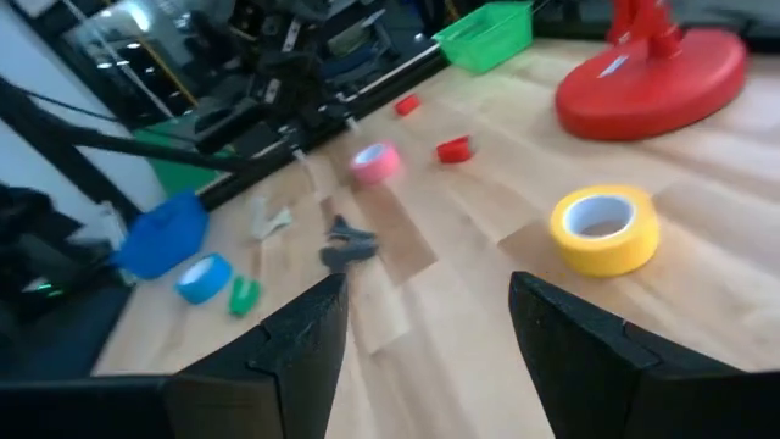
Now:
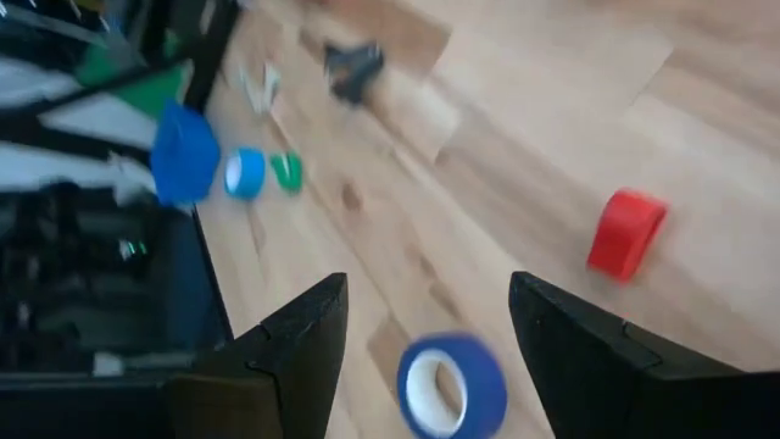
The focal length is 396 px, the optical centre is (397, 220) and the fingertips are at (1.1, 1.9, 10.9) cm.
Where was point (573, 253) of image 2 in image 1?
out of view
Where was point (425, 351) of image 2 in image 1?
out of view
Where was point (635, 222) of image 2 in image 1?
out of view
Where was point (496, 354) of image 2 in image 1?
out of view
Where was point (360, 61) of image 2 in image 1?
[356, 243]
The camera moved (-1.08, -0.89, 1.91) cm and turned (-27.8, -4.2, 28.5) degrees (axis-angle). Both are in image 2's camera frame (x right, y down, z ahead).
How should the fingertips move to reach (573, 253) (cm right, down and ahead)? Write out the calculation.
Same point in image 1: out of view, so can't triangulate
Estimated depth ≈ 19.9 cm
Right of the camera = (x − centre x) × depth / focal length = (573 − 397) × 19.9 / 396 = 8.8 cm
Down from the camera = (y − centre y) × depth / focal length = (253 − 220) × 19.9 / 396 = 1.7 cm
Offset = (right, down, depth) − fingertips = (8.8, 1.7, 19.9) − (1.1, 1.9, 10.9) = (7.7, -0.2, 9.0) cm
Between the fingers? no
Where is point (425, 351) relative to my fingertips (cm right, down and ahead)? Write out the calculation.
Same point in image 1: out of view, so can't triangulate
Estimated depth ≈ 23.0 cm
Right of the camera = (x − centre x) × depth / focal length = (425 − 397) × 23.0 / 396 = 1.6 cm
Down from the camera = (y − centre y) × depth / focal length = (351 − 220) × 23.0 / 396 = 7.6 cm
Offset = (right, down, depth) − fingertips = (1.6, 7.6, 23.0) − (1.1, 1.9, 10.9) = (0.5, 5.7, 12.1) cm
Between the fingers? no
